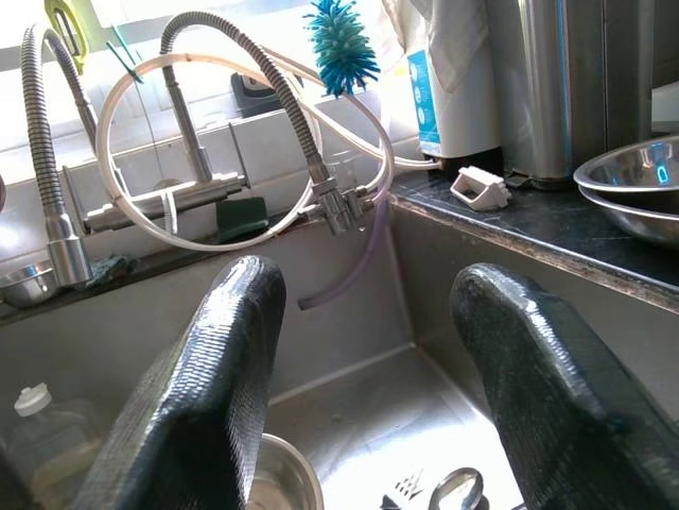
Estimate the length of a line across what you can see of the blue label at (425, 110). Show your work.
Actual span ≈ 10.5 cm
Opposite edges: (415, 53), (431, 144)
Span in the image = sqrt((431 - 415)^2 + (144 - 53)^2) = 92 px
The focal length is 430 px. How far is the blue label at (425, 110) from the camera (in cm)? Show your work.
Distance from the camera = focal length * actual span / span in the image = 430 * 10.5 / 92 = 49.1 cm
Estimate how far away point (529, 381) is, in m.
0.07
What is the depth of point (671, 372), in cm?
22.2
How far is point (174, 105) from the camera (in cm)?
47.2
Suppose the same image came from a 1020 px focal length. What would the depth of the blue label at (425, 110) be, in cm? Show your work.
Distance from the camera = focal length * actual span / span in the image = 1020 * 10.5 / 92 = 116.4 cm
